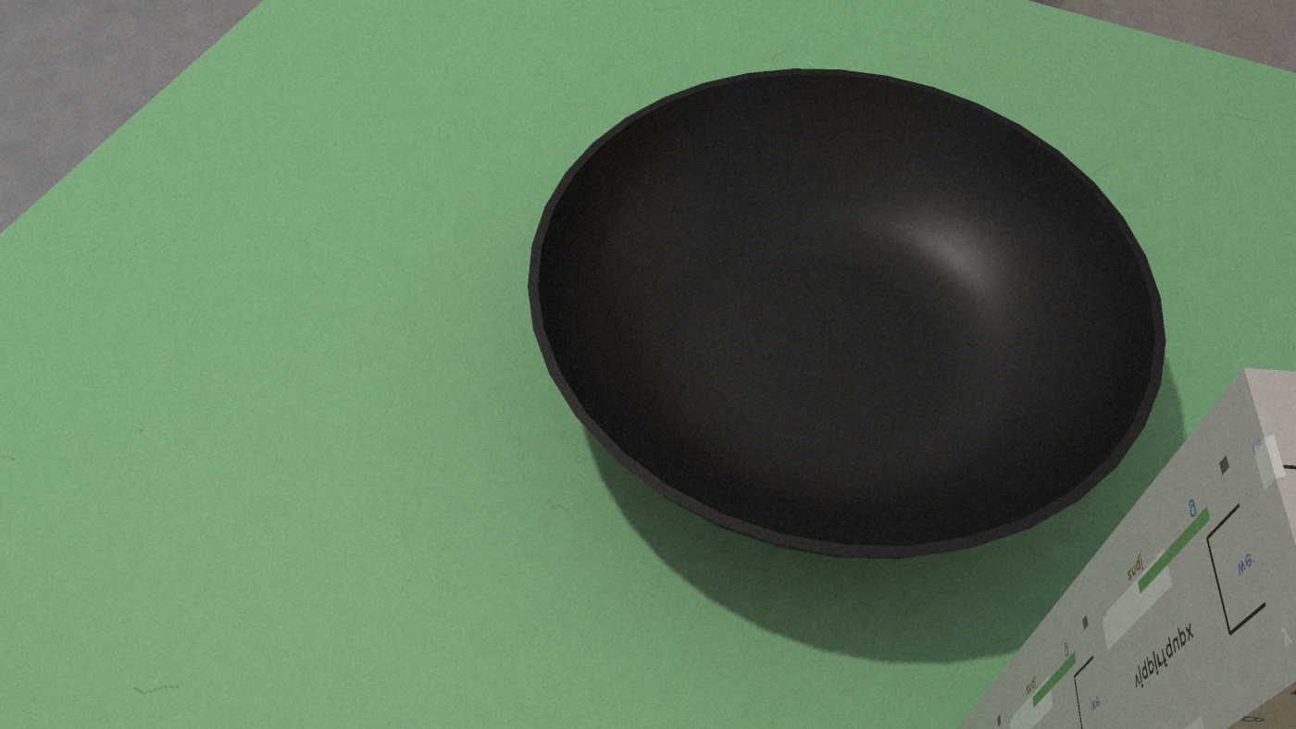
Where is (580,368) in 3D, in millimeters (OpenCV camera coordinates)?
(-20, 1, 314)

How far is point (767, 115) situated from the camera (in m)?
0.374

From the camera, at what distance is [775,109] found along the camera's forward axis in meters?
0.374

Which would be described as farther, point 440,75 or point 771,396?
point 440,75

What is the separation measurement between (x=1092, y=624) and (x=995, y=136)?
0.216 meters

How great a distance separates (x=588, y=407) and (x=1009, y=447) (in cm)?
12.5

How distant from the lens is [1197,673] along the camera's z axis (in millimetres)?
147

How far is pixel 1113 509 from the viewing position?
319mm

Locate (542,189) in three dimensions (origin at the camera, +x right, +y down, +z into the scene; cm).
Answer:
(-3.9, -6.5, 39.4)

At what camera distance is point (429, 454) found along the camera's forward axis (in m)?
0.327

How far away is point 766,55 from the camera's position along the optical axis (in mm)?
441

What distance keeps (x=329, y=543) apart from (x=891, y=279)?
0.201 meters

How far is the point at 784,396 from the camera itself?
0.336 metres

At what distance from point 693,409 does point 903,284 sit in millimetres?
89

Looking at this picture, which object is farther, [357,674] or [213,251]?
[213,251]

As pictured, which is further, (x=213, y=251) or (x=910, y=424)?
(x=213, y=251)

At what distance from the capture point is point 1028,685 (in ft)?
0.708

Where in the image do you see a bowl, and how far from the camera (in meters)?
(846,313), 0.356 meters
